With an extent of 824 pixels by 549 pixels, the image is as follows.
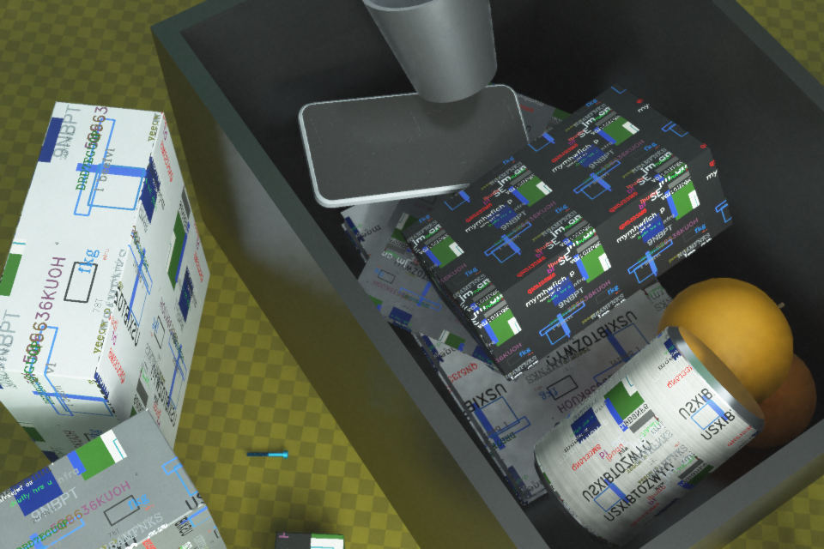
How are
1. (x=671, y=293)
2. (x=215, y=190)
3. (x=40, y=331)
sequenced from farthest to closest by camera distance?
(x=671, y=293) → (x=215, y=190) → (x=40, y=331)

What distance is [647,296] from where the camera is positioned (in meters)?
0.79

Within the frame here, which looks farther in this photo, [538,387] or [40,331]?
[538,387]

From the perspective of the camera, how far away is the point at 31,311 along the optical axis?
572 mm

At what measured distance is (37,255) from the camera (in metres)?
0.59

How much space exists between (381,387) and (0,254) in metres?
0.38

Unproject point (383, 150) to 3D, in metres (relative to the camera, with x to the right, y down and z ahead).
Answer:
(-0.018, -0.077, 0.686)

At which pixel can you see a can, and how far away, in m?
[646,437], 0.580 m

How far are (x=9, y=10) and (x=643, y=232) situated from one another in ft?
1.91

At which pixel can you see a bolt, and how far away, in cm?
(269, 454), 74.3 cm

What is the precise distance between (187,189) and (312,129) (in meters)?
0.20

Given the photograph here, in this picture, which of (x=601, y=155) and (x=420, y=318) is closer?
(x=601, y=155)

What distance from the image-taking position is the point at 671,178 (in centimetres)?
61.6

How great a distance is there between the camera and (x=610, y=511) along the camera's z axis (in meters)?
0.59

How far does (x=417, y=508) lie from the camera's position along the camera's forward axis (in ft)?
2.17

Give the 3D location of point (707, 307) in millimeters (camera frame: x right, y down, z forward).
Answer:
(172, 19, 647)

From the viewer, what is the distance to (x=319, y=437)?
75.3 centimetres

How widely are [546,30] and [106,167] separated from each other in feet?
1.23

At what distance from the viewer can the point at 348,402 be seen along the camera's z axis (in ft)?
2.24
